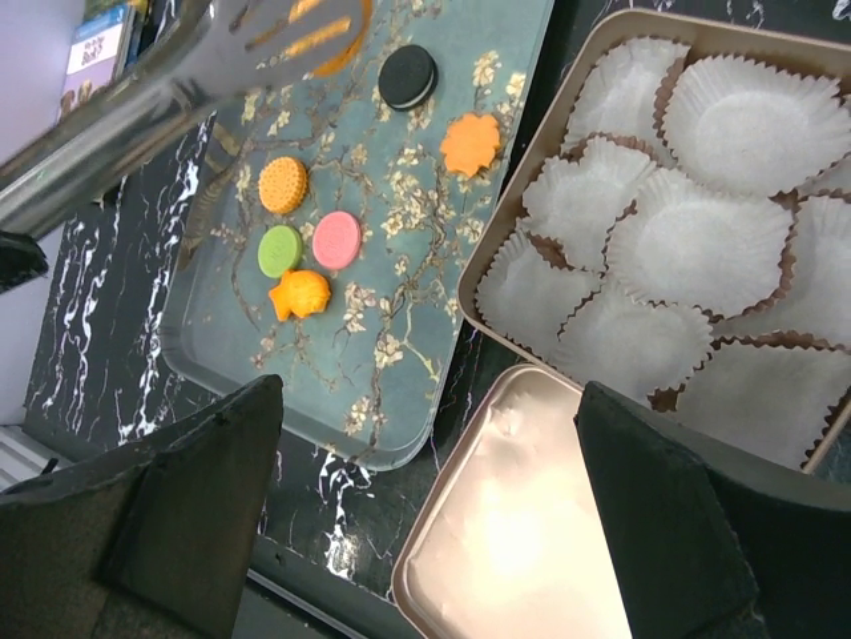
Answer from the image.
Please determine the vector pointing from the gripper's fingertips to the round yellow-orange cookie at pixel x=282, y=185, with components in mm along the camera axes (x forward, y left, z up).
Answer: [278, 120, 134]
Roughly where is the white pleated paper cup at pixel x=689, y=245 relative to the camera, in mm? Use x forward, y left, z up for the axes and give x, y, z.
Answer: [269, -134, 41]
